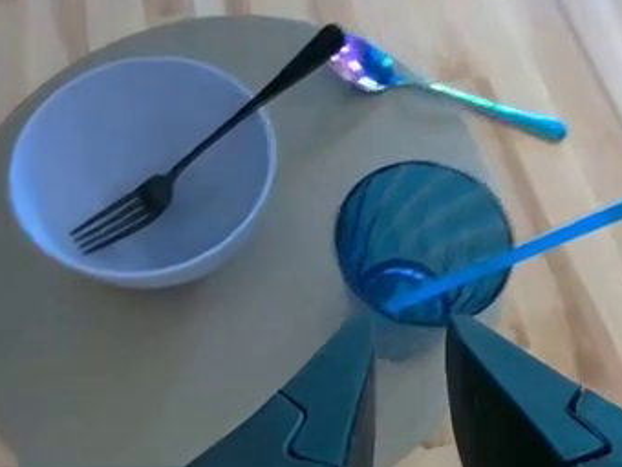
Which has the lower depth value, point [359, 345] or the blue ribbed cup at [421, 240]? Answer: point [359, 345]
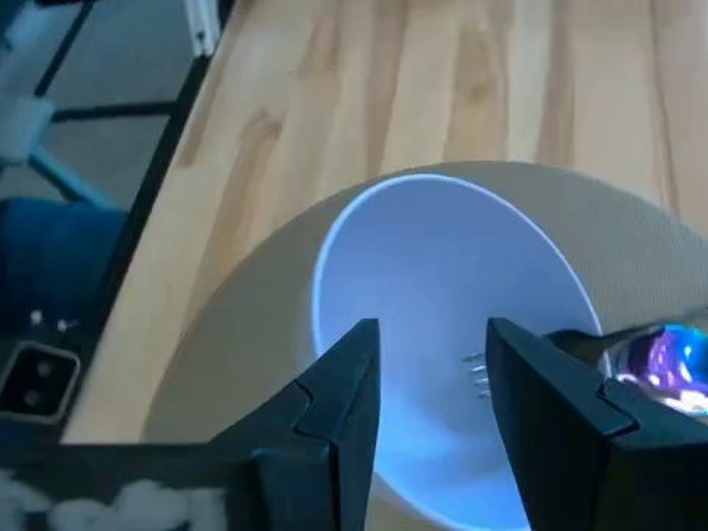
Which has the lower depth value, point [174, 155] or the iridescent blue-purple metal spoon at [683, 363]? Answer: iridescent blue-purple metal spoon at [683, 363]
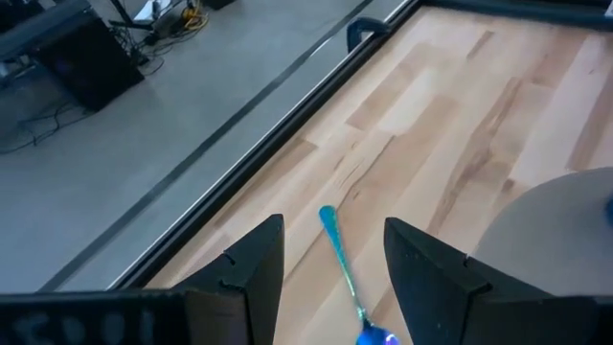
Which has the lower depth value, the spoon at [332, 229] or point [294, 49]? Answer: spoon at [332, 229]
